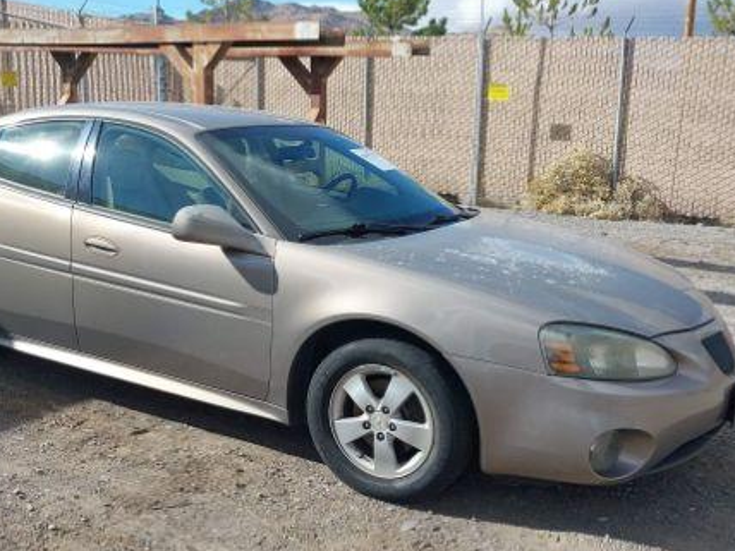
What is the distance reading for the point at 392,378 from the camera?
3.89 metres

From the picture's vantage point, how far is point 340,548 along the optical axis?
3.63m

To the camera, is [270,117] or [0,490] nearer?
[0,490]

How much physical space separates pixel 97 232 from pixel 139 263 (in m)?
0.33

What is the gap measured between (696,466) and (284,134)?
8.51 ft

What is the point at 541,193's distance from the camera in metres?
14.9

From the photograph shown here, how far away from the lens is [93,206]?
15.3 feet

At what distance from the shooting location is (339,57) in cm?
918

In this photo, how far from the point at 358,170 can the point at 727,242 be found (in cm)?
818

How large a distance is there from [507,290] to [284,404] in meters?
1.10

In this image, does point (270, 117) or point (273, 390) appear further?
point (270, 117)

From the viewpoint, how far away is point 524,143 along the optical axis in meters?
15.6

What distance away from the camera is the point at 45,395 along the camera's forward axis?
16.8ft

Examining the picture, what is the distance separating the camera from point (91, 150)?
4.81 metres

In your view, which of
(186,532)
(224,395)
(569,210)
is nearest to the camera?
(186,532)

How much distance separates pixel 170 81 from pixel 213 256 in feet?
51.7

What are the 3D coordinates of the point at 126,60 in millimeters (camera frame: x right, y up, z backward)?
(-4657, 4140, -18439)

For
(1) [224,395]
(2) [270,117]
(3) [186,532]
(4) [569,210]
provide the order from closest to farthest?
(3) [186,532] → (1) [224,395] → (2) [270,117] → (4) [569,210]

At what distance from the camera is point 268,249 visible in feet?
13.7

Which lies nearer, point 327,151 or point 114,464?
point 114,464

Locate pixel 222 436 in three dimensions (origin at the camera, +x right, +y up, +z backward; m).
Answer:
(-0.71, -0.80, -4.67)

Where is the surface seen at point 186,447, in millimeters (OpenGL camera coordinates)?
(-864, -818, -4513)

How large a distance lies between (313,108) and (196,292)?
572cm
